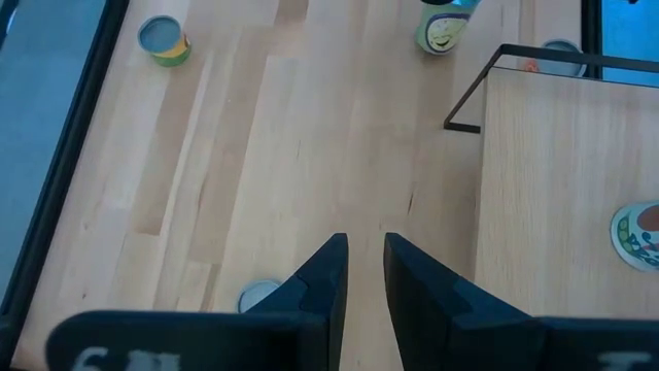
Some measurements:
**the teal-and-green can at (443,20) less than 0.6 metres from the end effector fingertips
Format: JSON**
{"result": true}

